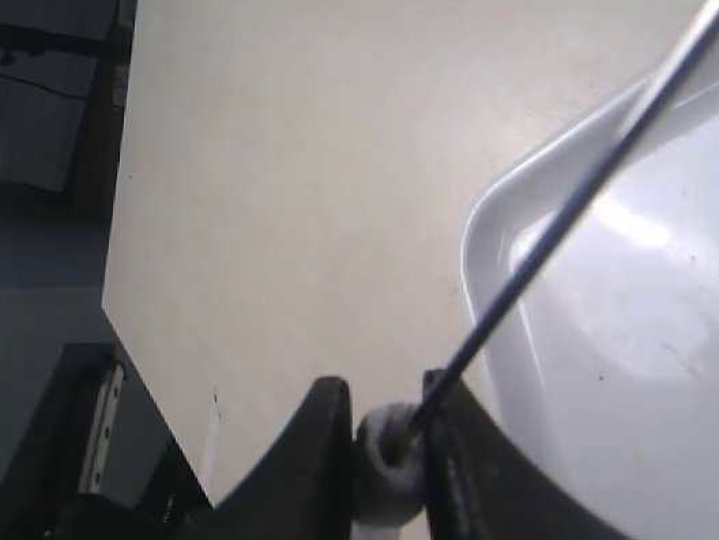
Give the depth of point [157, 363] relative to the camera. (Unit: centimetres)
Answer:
60.2 cm
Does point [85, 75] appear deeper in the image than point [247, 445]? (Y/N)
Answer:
Y
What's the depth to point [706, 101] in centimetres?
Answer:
17.8 cm
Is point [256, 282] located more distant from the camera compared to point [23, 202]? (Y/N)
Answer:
N
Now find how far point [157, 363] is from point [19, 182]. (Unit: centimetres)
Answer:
115.3 cm
